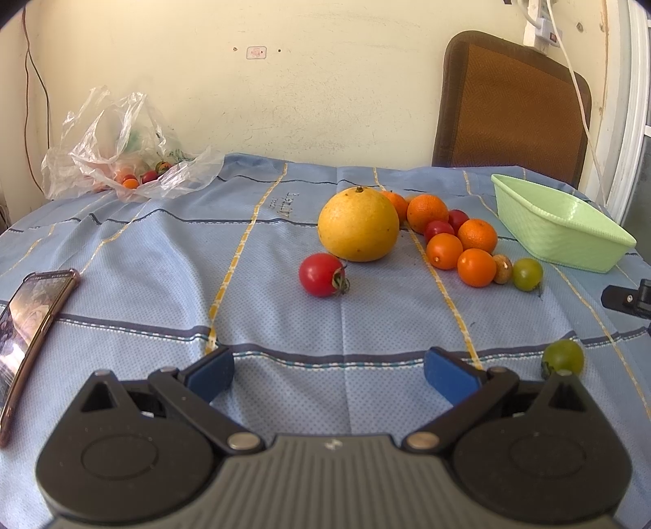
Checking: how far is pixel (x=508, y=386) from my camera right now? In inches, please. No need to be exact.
The camera is 3 in from pixel (x=508, y=386).
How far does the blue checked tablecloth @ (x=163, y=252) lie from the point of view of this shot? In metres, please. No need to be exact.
Estimated at 0.23 m.
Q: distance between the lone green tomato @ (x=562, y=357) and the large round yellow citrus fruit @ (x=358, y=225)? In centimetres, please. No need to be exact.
The distance is about 16 cm.
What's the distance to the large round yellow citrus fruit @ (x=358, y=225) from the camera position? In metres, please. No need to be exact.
It's about 0.21 m away.
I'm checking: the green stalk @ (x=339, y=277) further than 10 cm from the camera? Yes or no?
yes
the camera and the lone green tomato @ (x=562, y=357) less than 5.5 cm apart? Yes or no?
no
